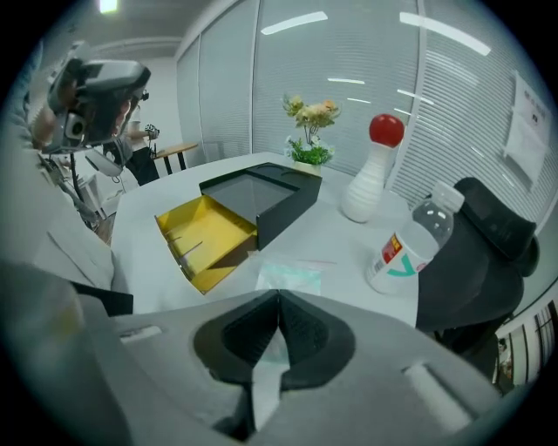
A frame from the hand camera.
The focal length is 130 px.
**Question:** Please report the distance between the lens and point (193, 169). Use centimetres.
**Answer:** I'd estimate 59.0 cm.

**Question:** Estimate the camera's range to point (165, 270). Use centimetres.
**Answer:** Close to 18.5 cm.

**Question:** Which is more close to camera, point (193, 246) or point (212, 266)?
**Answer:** It looks like point (212, 266) is nearer.

